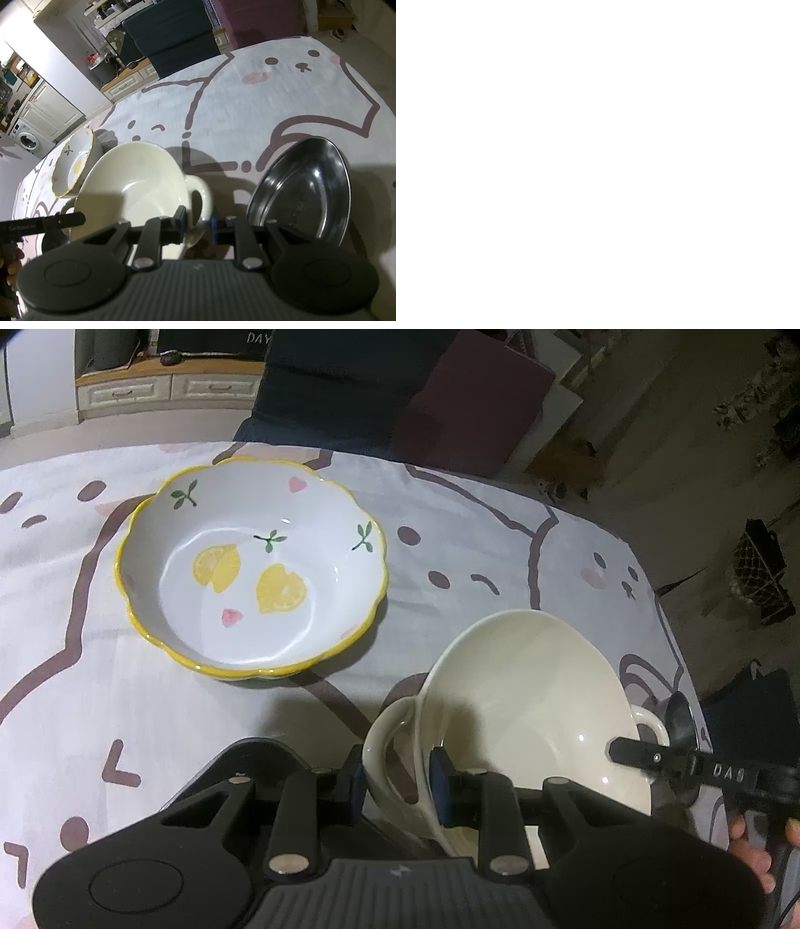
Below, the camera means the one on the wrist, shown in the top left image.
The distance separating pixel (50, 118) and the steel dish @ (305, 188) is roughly 2848 millimeters.
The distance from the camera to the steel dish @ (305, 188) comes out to 161 millimeters.
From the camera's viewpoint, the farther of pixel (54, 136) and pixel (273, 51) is pixel (54, 136).
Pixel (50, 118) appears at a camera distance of 1879 millimeters.
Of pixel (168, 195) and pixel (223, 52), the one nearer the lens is pixel (168, 195).
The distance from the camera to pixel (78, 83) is 1596 millimeters.
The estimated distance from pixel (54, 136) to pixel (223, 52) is 2616 millimeters.
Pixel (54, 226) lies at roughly 160 millimeters from the camera.
